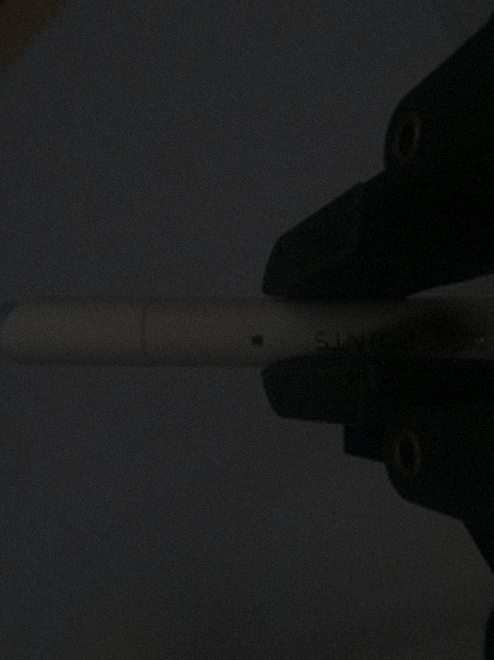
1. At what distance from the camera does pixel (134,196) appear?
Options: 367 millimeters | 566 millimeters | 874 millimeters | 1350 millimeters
367 millimeters
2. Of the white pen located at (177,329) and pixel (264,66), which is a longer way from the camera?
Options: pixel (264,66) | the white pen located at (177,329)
pixel (264,66)
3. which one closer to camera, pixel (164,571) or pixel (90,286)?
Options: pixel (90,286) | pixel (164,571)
pixel (164,571)
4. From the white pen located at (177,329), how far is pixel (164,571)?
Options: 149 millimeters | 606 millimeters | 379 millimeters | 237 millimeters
237 millimeters
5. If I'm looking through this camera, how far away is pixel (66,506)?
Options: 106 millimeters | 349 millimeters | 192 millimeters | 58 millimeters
349 millimeters
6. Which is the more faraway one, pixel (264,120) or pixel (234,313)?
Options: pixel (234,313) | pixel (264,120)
pixel (264,120)
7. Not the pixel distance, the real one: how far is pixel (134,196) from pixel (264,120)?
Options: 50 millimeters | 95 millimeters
95 millimeters
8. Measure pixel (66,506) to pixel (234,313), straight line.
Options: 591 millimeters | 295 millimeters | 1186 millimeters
295 millimeters
